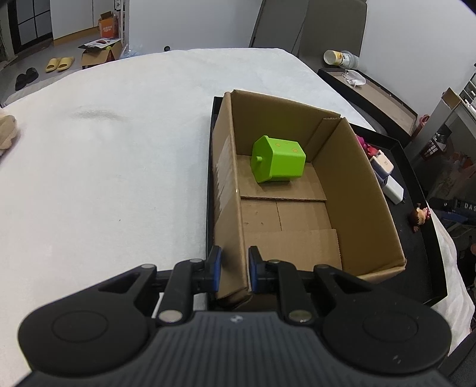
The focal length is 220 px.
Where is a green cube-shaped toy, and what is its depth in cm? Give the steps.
Location: (280, 164)
Edges: (274, 181), (281, 139)
Size in pixels = sqrt((281 - 274)^2 + (181 - 139)^2) = 43 px
Actual size: about 4.9 cm
Depth = focal length * actual size / size in pixels = 220 * 4.9 / 43 = 25.1 cm
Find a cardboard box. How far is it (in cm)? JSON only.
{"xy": [351, 167], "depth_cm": 23.4}
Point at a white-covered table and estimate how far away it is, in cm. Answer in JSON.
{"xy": [104, 179], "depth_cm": 25.1}
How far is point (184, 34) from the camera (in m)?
1.180
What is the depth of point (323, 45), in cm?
68.5
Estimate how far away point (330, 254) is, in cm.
23.7
